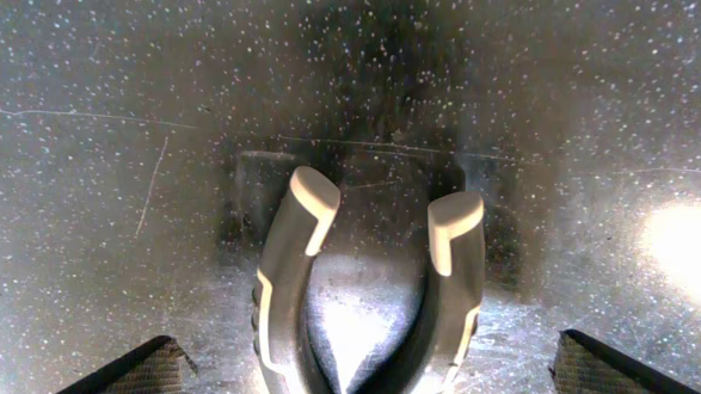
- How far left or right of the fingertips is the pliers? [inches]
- Right by 0.5 inches.
